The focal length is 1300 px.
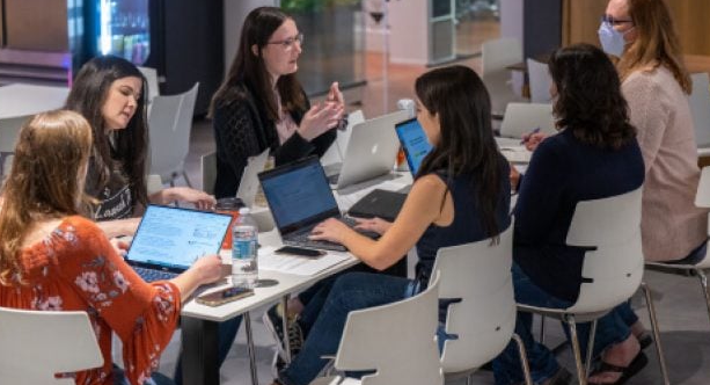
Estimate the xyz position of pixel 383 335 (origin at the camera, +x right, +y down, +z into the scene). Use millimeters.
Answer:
(71, 352, 3210)

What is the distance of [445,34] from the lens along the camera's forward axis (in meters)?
14.2

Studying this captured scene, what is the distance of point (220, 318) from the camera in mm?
3495

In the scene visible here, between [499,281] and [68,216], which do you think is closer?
[68,216]

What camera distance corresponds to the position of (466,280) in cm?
377

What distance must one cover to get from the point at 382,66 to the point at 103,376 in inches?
411

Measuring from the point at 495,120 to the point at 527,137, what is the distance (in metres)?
4.26

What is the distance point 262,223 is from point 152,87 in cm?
367

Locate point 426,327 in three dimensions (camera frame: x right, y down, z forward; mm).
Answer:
(184, 345, 3331)

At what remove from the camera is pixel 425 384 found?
3390 millimetres

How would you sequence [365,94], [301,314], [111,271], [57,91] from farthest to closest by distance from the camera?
[365,94] → [57,91] → [301,314] → [111,271]

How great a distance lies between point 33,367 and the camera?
3.25 metres

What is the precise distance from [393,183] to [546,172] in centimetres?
101

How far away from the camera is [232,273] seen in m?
3.85

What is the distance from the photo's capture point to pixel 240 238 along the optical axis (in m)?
3.82

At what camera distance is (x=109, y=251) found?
3258 mm

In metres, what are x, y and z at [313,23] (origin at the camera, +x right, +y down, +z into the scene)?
(-0.39, -1.56, 12.06)

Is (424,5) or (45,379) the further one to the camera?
(424,5)

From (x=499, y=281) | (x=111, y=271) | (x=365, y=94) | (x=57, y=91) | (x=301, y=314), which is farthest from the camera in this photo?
(x=365, y=94)

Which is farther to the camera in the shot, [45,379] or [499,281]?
[499,281]

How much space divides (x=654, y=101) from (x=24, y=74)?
706 centimetres

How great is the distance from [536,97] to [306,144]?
3.06 metres

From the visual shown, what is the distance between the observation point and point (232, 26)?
11012 mm
